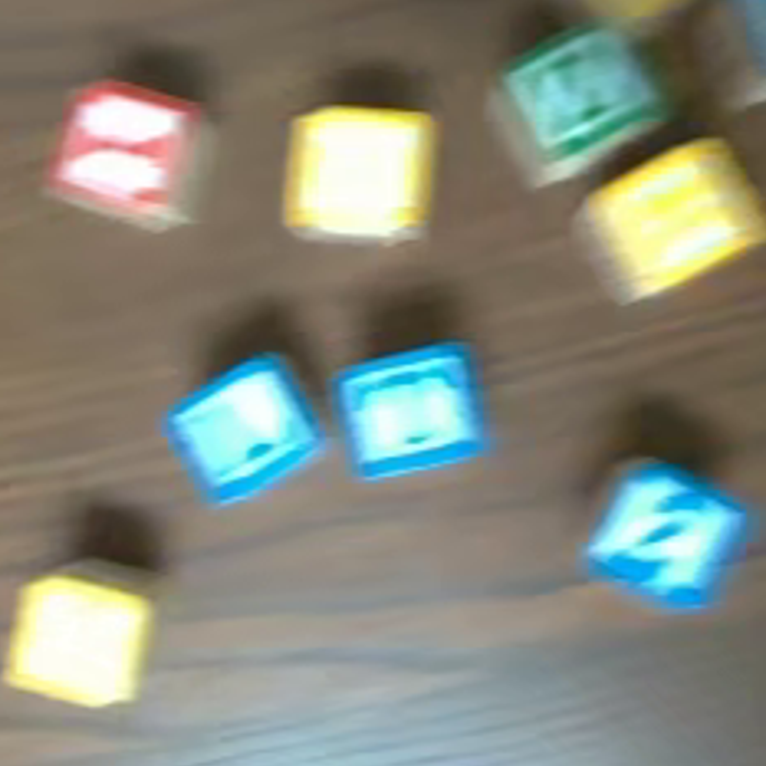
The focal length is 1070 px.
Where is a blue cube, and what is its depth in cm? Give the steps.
Pixel: (409, 396)
Edges: (347, 427), (478, 397)
Apparent size = √((478 − 347)² + (427 − 397)²) = 134 px
True size ≈ 3.5 cm
Distance = focal length × true size / apparent size = 1070 × 3.5 / 134 = 27.9 cm
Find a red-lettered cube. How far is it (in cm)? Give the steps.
Pixel: (133, 156)
Edges: (113, 213), (151, 91)
Apparent size = √((151 − 113)² + (213 − 91)²) = 128 px
True size ≈ 3.5 cm
Distance = focal length × true size / apparent size = 1070 × 3.5 / 128 = 29.3 cm
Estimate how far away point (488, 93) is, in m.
0.310
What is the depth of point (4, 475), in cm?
32.6
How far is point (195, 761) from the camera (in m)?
0.320
